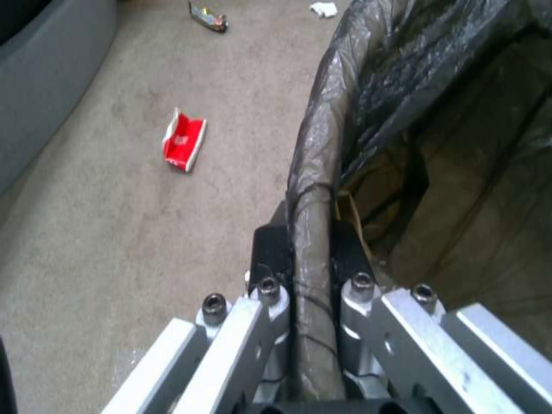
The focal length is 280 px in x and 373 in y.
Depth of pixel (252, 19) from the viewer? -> 110.7 centimeters.
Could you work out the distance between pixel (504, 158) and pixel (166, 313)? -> 48.6 centimeters.
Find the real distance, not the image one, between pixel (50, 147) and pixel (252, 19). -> 76.5 centimeters.
